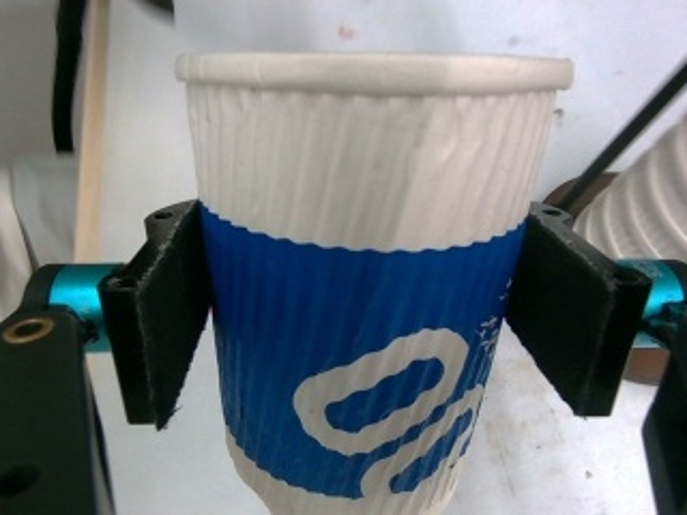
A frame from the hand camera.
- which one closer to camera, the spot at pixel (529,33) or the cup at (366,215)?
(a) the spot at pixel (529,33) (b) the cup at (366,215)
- (b)
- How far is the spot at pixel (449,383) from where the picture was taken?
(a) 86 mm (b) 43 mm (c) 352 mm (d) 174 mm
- (a)
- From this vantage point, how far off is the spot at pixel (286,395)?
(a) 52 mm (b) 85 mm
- (b)
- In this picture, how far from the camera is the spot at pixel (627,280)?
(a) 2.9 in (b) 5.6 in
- (a)
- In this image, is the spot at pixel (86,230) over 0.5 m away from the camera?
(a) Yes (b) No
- (b)
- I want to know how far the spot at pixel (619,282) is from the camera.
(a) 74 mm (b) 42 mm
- (a)
